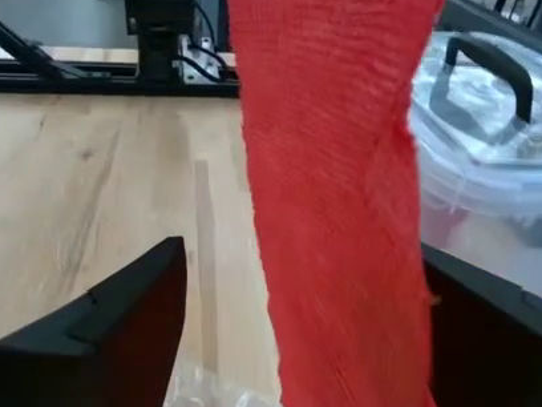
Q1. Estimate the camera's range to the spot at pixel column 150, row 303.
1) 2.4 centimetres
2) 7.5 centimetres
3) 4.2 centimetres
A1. 2

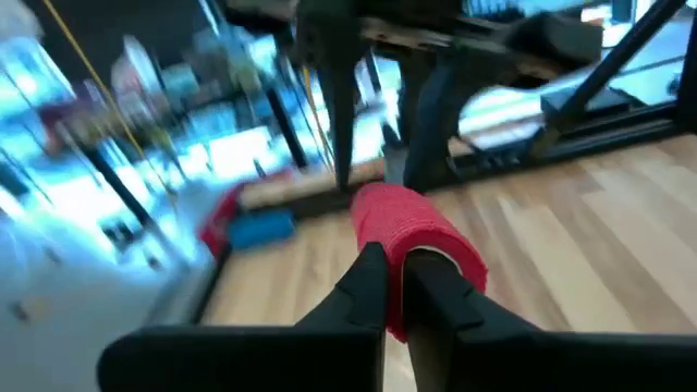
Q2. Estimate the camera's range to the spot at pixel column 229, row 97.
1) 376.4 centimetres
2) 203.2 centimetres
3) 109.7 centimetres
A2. 2

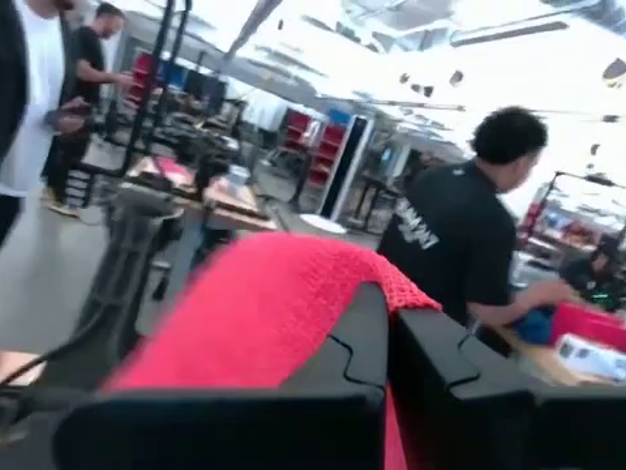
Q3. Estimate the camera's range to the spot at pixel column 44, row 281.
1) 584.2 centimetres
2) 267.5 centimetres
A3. 2

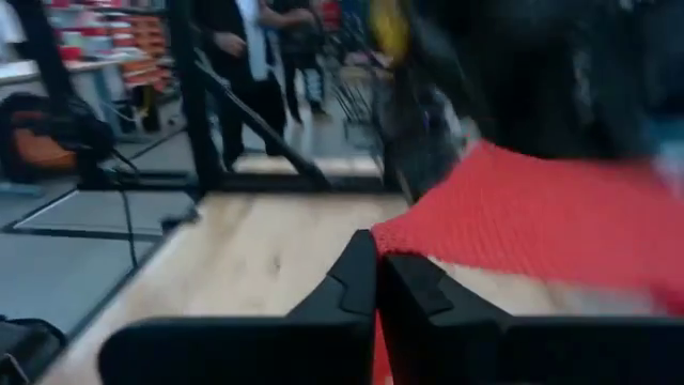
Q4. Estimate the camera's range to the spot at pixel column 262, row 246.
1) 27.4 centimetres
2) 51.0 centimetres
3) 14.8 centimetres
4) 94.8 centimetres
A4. 2

